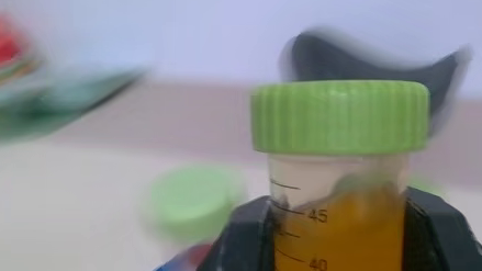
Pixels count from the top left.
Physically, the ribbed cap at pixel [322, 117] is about 32 mm in length.
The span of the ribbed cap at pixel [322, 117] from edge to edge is 12 mm.
